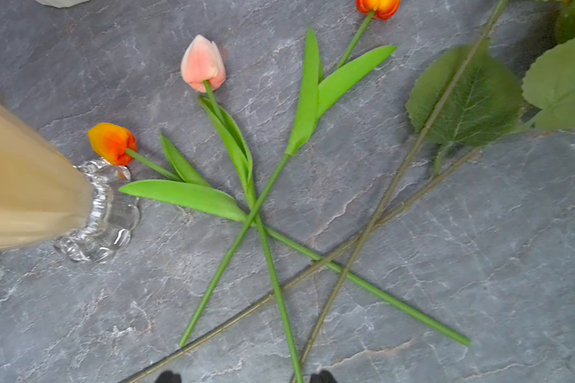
What depth would a depth sensor at the camera report for the pink tulip? Write numbers in words.
Answer: twenty-seven centimetres
Do you know how wide the pink tulip is? Write numbers in words.
Answer: four centimetres
